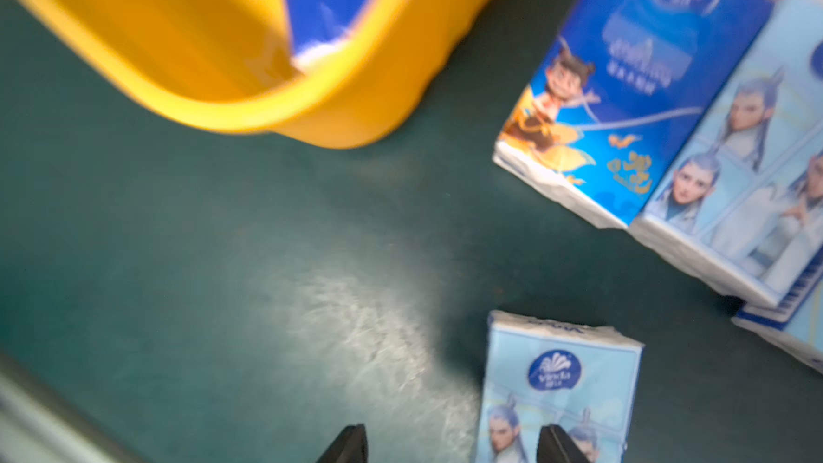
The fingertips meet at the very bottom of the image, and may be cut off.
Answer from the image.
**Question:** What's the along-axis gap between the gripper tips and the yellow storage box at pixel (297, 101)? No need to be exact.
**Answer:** around 2 cm

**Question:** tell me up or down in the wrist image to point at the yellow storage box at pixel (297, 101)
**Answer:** up

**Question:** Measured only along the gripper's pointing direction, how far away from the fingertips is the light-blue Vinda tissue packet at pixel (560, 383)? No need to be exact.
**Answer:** around 2 cm

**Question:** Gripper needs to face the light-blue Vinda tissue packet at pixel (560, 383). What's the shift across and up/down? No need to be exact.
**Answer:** right by 4 cm; up by 1 cm

